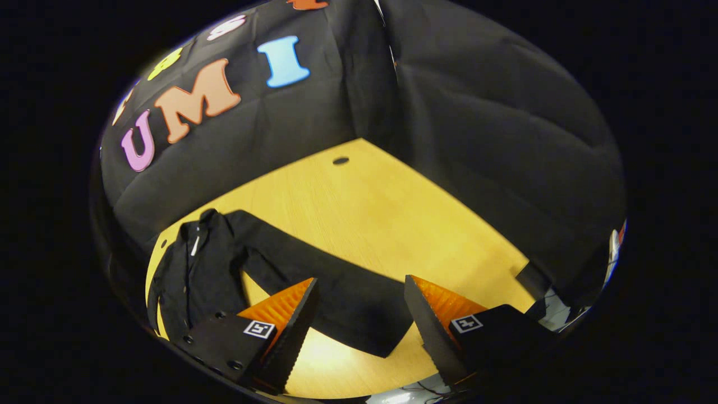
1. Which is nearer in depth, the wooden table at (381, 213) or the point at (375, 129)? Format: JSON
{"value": "wooden table at (381, 213)"}
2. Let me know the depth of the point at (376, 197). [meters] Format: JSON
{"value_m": 0.382}
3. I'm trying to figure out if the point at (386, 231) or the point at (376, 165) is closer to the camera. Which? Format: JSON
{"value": "point at (386, 231)"}
